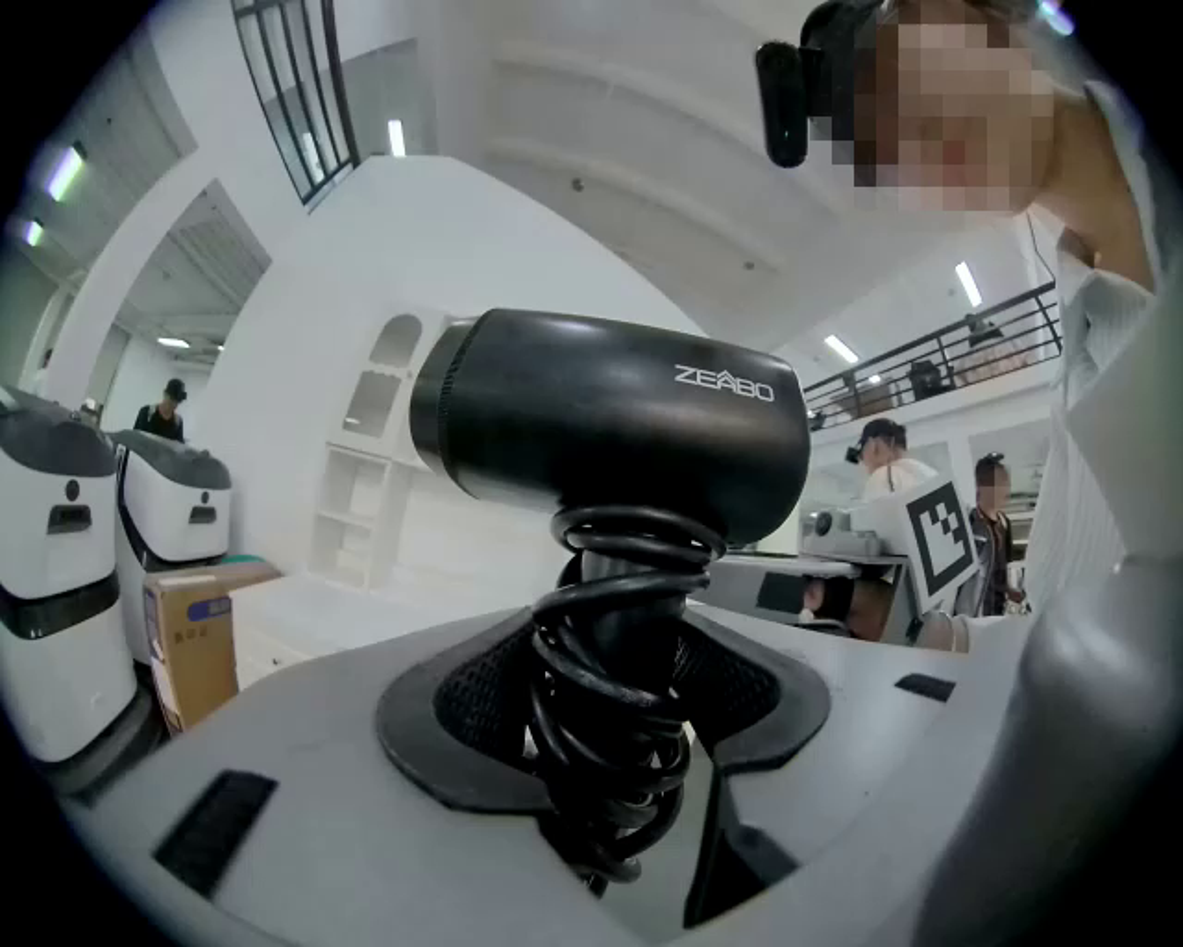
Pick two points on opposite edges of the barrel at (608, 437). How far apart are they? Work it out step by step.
Actual size ~ 6.5 cm
Opposite edges: (596, 503), (630, 323)
Size in pixels = sqrt((630 - 596)**2 + (503 - 323)**2) = 183 px
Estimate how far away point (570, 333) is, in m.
0.091
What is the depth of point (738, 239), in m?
3.450
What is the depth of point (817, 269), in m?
2.937
